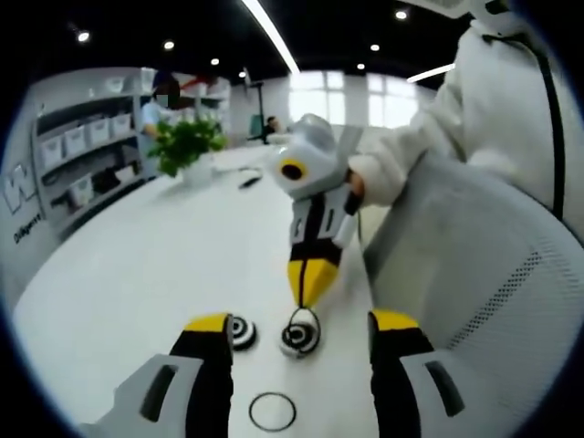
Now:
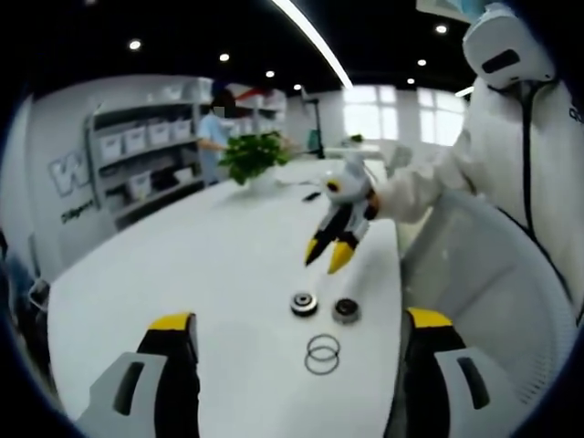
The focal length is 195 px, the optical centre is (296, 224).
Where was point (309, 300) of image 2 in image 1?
[243, 328]
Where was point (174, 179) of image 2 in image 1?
[116, 179]
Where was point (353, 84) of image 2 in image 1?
[300, 70]
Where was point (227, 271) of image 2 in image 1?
[148, 287]
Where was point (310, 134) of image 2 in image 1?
[253, 120]
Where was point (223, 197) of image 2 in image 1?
[157, 193]
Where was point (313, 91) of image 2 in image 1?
[258, 78]
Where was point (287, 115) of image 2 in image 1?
[231, 103]
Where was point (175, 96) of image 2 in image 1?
[117, 89]
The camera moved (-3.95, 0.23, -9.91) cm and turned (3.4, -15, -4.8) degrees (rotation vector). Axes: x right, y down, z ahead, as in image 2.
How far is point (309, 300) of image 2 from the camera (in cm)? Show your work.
Same point in image 1: (243, 328)
Lens distortion: too large to triangulate
Estimated depth ≈ 28.5 cm
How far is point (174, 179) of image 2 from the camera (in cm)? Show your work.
Same point in image 1: (116, 179)
Lens distortion: too large to triangulate
Estimated depth ≈ 215.3 cm
